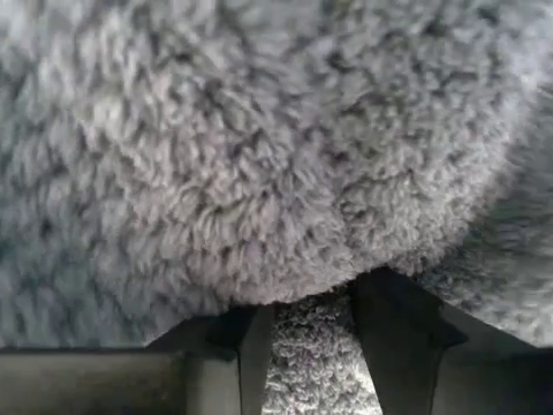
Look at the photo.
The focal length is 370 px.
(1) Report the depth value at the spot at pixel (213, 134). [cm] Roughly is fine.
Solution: Roughly 7 cm from the viewpoint.
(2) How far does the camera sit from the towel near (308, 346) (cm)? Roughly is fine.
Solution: Somewhere near 10 cm.
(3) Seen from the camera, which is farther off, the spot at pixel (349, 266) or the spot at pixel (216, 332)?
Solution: The farther one is the spot at pixel (349, 266).
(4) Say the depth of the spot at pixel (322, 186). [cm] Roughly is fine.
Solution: 8 cm.
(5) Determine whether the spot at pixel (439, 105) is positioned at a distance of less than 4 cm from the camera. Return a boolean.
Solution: false
